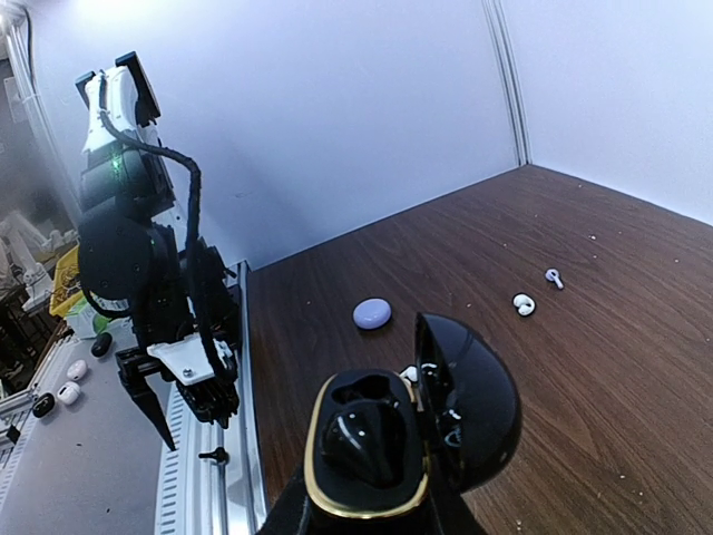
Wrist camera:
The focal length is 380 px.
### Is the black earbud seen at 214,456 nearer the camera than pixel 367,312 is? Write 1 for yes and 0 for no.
1

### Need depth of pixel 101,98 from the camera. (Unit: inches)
12.0 in

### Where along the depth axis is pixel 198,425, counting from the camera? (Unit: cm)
39.6 cm

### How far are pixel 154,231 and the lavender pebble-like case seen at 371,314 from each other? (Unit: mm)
292 mm

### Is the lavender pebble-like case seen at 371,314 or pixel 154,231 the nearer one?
Pixel 154,231

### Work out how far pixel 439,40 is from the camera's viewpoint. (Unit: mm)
725 mm

